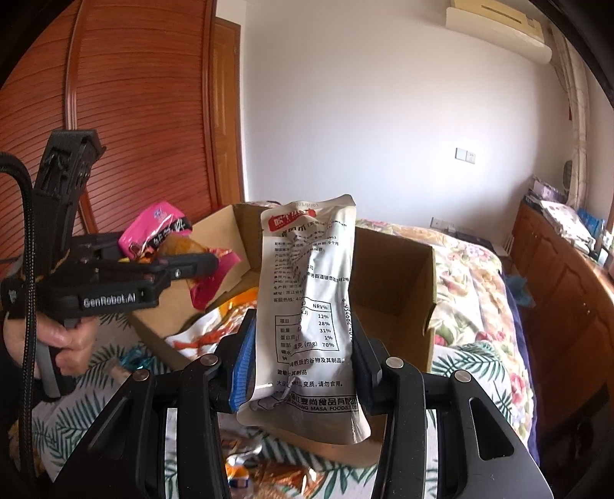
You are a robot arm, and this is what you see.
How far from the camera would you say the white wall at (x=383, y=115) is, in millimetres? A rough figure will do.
The white wall at (x=383, y=115) sits about 1458 mm away.
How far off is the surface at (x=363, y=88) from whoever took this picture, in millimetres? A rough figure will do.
The camera is 1401 mm from the surface at (x=363, y=88).
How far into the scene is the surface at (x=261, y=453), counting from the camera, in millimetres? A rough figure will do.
The surface at (x=261, y=453) sits about 166 mm away.
